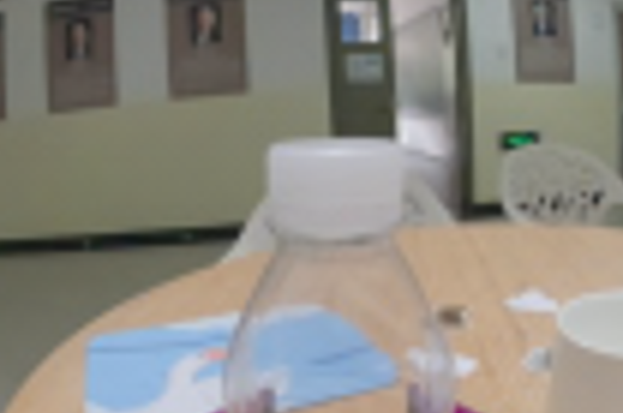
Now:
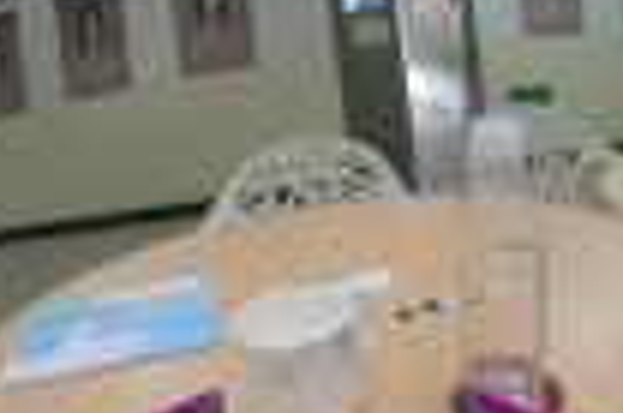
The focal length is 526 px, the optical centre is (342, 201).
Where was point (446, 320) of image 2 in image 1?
out of view
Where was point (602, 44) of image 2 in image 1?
[591, 93]
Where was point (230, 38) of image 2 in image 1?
[223, 63]
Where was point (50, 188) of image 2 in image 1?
[23, 204]
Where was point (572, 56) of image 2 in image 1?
[562, 104]
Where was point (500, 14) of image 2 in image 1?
[494, 58]
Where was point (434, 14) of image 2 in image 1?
[418, 56]
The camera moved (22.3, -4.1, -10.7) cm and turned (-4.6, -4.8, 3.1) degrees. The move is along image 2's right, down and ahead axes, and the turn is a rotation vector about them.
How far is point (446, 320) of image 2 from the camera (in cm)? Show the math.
Same point in image 1: out of view, so can't triangulate
Depth by eye ≈ 51.7 cm
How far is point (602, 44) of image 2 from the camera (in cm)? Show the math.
Same point in image 1: (591, 93)
Lens distortion: too large to triangulate
Depth by eye ≈ 406.6 cm
